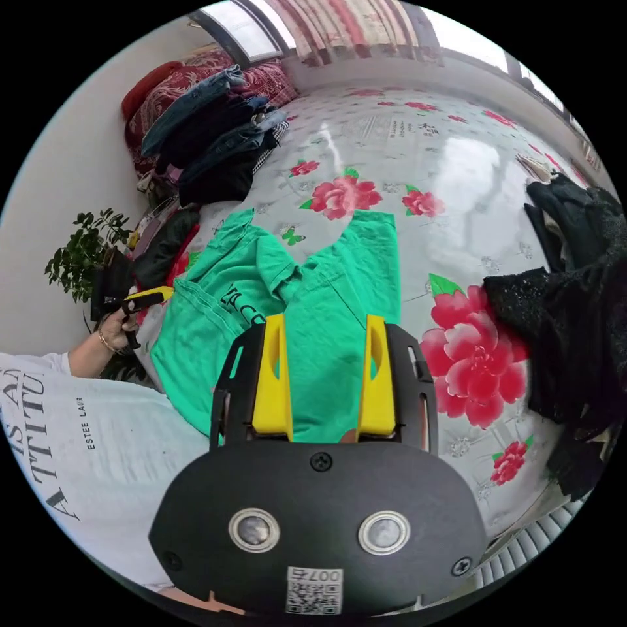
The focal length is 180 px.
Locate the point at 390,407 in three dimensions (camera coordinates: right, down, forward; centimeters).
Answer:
(3.0, 3.4, 6.2)

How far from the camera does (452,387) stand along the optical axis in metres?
0.186

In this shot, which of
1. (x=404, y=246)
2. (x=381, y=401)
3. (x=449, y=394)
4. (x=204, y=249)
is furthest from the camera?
(x=204, y=249)

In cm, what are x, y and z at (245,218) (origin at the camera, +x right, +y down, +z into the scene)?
(-15.4, -23.3, 37.6)

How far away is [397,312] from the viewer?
0.230 m

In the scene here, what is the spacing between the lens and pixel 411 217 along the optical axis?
0.261 m

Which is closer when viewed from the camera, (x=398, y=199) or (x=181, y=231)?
(x=398, y=199)

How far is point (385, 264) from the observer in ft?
0.820

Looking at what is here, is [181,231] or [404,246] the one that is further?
[181,231]

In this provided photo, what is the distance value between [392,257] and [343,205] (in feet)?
0.494

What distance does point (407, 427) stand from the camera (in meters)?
0.054

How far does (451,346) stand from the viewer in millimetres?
200

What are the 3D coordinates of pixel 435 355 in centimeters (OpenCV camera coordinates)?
(16.0, 4.8, 20.4)

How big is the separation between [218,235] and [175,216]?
0.279 meters

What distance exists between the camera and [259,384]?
74 mm

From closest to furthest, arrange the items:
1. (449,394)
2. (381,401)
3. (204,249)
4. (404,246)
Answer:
(381,401), (449,394), (404,246), (204,249)

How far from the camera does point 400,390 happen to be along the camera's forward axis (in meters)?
0.067

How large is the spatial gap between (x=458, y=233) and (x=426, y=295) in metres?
0.137

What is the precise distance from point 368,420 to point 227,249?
39.5cm

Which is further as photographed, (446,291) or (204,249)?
(204,249)

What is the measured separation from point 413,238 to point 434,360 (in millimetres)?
188

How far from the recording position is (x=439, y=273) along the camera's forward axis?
0.744ft

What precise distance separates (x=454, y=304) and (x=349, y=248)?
0.581 ft
